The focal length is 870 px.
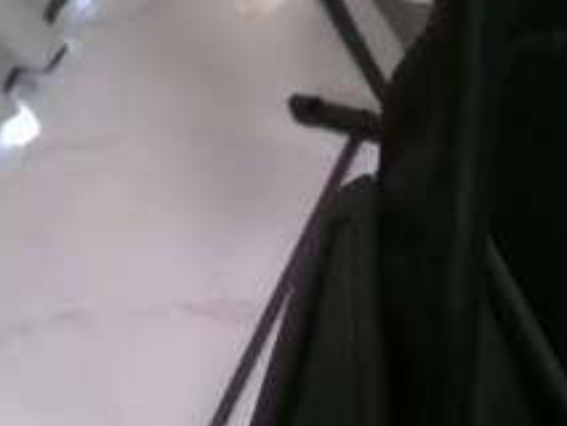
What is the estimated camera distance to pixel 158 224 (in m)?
1.374

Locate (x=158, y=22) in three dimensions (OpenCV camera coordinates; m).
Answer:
(-0.221, -0.339, 1.557)

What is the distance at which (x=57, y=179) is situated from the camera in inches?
58.64

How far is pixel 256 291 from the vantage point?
126.0 centimetres

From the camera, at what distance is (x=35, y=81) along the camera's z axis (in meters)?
1.589

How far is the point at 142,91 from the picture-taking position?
1.502 metres

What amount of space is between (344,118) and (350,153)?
5.5cm

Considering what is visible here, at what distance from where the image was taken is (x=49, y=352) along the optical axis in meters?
1.346

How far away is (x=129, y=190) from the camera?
4.673 feet

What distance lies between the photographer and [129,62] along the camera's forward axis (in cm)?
154.2

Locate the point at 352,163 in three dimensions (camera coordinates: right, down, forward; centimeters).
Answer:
(10.3, -7.2, 127.9)

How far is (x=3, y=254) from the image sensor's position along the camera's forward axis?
1.462 metres

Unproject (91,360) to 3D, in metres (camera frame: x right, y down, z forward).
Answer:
(-0.287, 0.223, 1.313)

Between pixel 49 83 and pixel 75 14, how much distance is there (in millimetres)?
147

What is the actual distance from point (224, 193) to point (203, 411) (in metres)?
0.341

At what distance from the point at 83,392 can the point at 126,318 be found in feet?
0.413

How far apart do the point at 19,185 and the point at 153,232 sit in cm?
30.0

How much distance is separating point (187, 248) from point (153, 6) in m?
0.497
